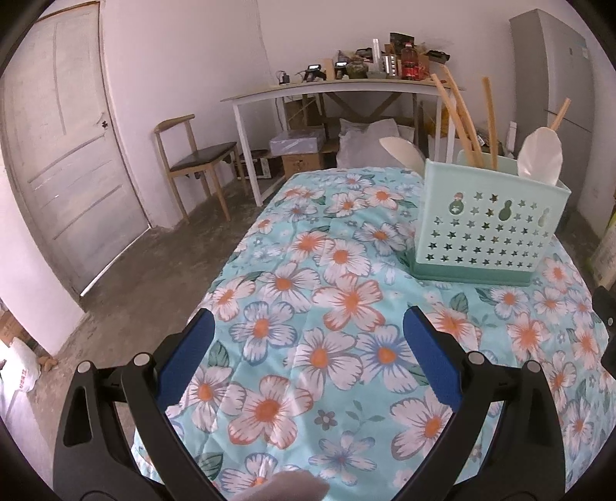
[request] Say the depth of the spot at (265, 309).
[reply] 9.2 inches
[request] Now find how far the spot at (265, 309) is from the spot at (255, 434).
[reply] 5.0 inches
[request] Please tell me the depth of the spot at (271, 120) as seen from the camera.
[reply] 84.4 inches
[request] Tell me how far into the scene the spot at (357, 267) sits, measured from the camera.
[reply] 10.2 inches
